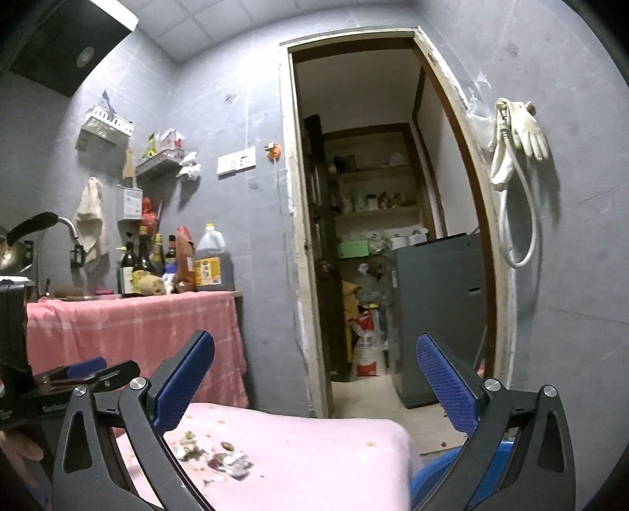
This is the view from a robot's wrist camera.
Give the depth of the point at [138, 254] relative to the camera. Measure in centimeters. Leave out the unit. 73.6
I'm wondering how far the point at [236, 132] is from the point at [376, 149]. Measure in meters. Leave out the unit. 1.548
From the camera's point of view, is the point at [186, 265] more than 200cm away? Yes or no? no
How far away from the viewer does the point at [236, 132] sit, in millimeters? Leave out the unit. 879
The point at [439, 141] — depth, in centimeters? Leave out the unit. 137.7
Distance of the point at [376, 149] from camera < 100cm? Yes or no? no
